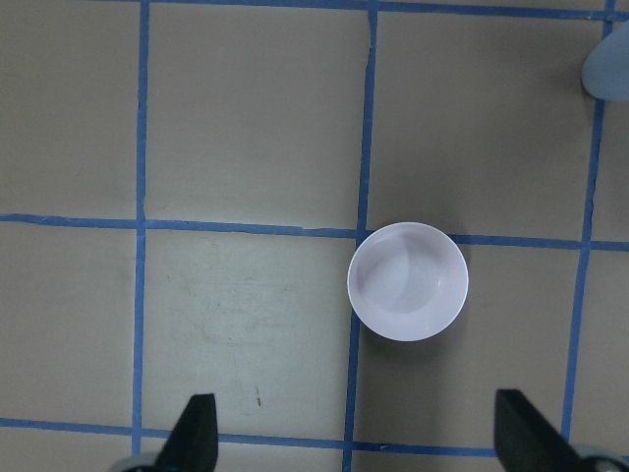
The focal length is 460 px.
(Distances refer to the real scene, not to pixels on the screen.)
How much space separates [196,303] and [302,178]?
0.182m

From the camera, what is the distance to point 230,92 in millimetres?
486

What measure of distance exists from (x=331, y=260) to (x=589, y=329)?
0.961 feet

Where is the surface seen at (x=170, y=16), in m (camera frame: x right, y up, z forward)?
(-0.155, 0.234, 0.481)

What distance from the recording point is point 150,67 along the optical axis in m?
0.486

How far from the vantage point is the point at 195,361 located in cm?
51.3

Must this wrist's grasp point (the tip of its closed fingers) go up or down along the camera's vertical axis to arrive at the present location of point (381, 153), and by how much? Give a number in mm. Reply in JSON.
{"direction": "up", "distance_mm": 147}

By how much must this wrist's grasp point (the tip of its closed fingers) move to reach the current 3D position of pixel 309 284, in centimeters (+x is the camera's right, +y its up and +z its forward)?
(-2.1, 0.6, 34.2)

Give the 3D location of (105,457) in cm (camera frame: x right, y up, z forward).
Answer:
(-24.4, -25.4, 52.5)

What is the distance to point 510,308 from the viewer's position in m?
0.499

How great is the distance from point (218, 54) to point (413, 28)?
206mm

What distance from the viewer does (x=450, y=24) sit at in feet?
1.556

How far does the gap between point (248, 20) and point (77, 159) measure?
0.238m

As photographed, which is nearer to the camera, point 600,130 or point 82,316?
point 600,130

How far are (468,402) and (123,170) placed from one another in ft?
1.507

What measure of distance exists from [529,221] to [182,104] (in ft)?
1.290

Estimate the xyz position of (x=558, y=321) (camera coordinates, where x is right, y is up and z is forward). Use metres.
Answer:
(0.265, -0.091, 0.499)

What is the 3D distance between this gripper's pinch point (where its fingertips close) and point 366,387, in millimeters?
370

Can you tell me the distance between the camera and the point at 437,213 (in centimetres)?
49.3

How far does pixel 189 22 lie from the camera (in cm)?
48.1

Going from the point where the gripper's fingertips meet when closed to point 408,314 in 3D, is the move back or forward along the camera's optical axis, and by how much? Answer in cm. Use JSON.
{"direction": "forward", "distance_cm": 33.5}

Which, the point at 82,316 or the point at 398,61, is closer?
the point at 398,61

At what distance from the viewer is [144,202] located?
49.9 centimetres

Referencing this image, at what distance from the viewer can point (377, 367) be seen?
508 millimetres
